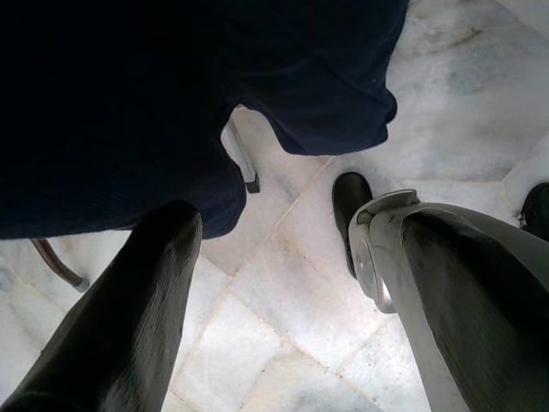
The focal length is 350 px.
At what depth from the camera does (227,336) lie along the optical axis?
65.7 cm

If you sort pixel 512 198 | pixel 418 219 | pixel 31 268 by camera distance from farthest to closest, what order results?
pixel 31 268 → pixel 512 198 → pixel 418 219

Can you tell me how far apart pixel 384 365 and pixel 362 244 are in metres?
0.368

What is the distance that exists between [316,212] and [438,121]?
0.249 metres

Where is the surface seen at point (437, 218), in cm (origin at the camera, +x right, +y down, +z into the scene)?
(4.1, 0.3, 8.9)

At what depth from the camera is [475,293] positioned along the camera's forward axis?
0.221ft

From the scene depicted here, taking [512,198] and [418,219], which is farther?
[512,198]

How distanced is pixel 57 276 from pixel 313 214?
52.7 centimetres

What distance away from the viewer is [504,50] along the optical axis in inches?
21.45

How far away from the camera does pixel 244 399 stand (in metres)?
0.667

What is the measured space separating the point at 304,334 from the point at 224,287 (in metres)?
0.170

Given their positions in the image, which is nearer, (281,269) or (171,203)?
(171,203)

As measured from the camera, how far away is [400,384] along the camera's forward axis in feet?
2.036

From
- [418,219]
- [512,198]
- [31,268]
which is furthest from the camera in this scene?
[31,268]

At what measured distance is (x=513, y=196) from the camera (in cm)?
56.3

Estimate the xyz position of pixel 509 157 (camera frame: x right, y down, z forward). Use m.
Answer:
(0.376, -0.077, 0.558)

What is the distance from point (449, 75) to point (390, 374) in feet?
1.710

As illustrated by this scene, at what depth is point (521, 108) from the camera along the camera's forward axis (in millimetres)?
549

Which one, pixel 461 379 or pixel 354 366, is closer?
pixel 461 379

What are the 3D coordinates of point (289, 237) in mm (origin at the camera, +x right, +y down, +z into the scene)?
(22, 57, 621)

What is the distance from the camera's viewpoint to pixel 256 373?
657 millimetres

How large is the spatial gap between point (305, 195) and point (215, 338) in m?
0.322

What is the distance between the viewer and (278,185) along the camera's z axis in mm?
614
